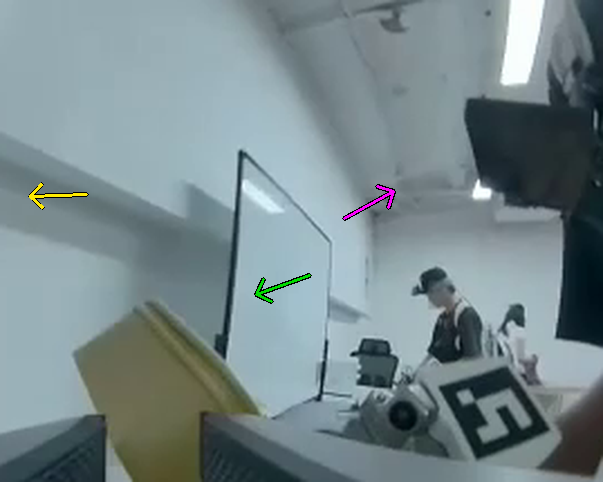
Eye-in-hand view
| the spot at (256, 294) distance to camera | 1.082 m. |
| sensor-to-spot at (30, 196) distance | 0.621 m. |
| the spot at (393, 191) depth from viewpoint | 4.612 m. |
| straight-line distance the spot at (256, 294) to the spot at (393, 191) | 3.850 m. |
